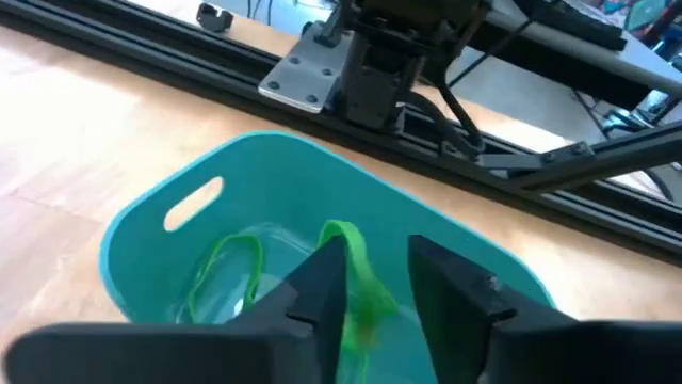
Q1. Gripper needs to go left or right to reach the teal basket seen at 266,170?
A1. Should be left.

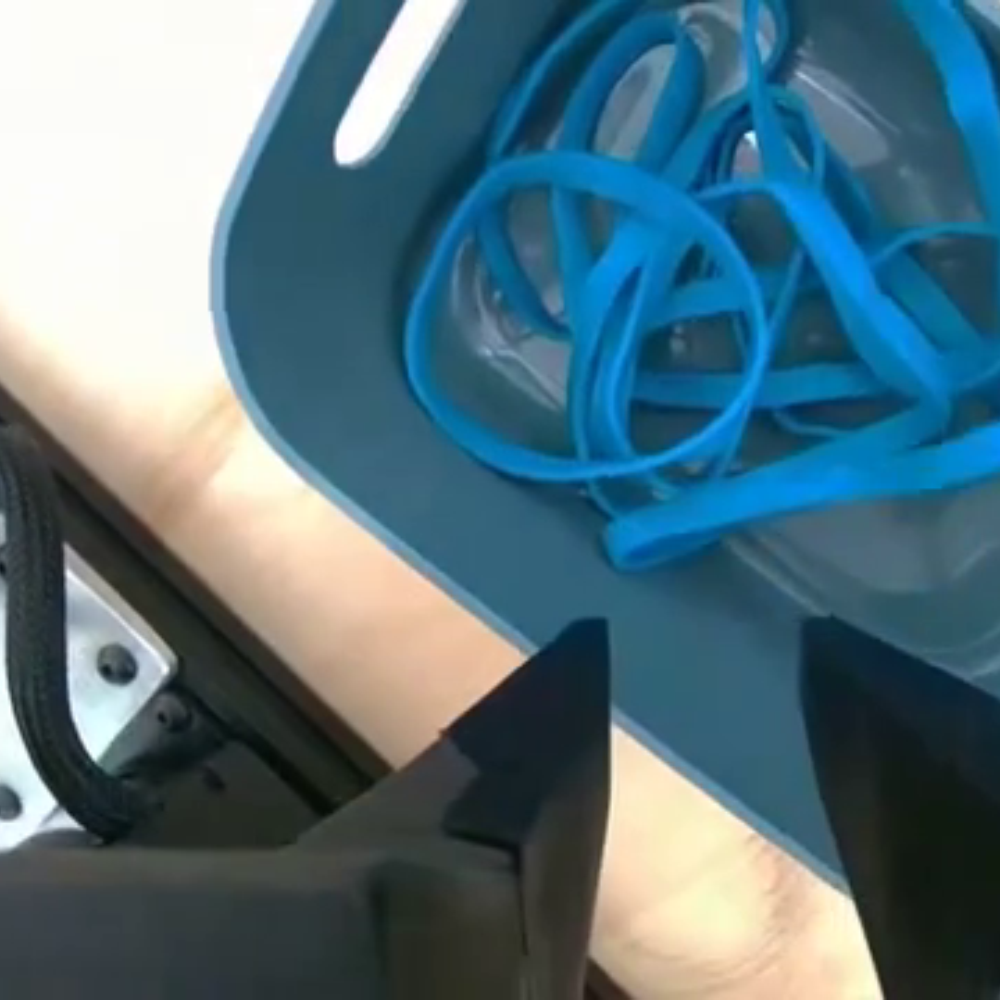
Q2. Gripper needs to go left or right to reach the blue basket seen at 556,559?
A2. Should be left.

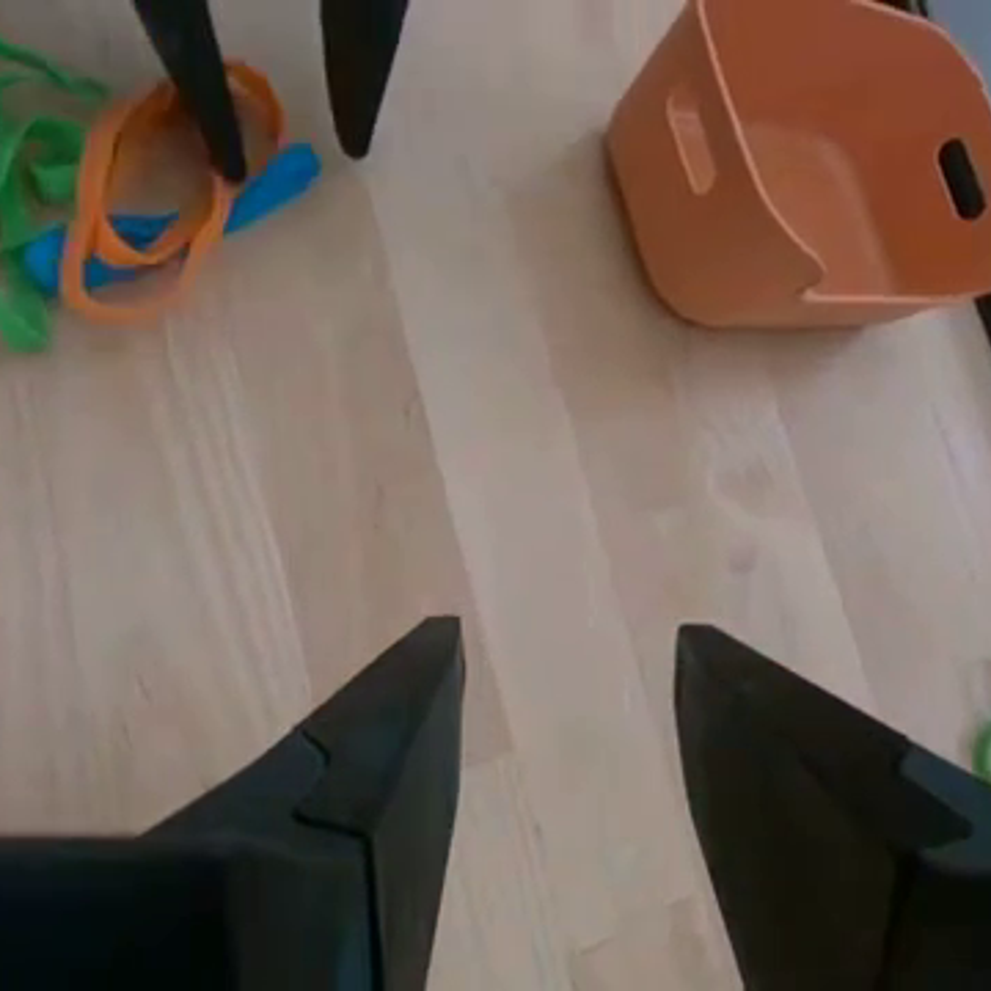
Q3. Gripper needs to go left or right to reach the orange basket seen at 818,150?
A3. Should be right.

